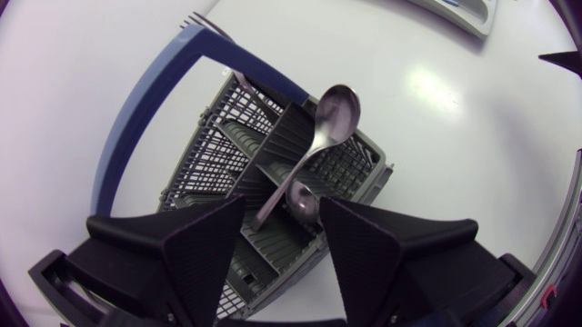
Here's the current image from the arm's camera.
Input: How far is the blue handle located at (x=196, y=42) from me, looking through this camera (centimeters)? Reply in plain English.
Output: Measured from the camera, the blue handle located at (x=196, y=42) is 6.4 cm away.
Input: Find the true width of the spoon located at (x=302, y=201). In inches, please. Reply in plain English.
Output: To grasp the spoon located at (x=302, y=201), the gripper must open about 0.8 in.
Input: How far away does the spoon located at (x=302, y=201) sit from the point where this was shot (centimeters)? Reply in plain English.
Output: In this image, the depth of the spoon located at (x=302, y=201) is roughly 13.7 cm.
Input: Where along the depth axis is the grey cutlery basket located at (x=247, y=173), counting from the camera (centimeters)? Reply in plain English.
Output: Looking through the camera, the grey cutlery basket located at (x=247, y=173) is about 15.1 cm away.
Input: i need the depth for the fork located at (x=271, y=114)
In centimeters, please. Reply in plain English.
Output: The z-distance from the camera to the fork located at (x=271, y=114) is 19.5 cm.
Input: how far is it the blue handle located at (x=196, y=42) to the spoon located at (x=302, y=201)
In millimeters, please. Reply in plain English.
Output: The estimated distance from the spoon located at (x=302, y=201) to the blue handle located at (x=196, y=42) is 114 mm.
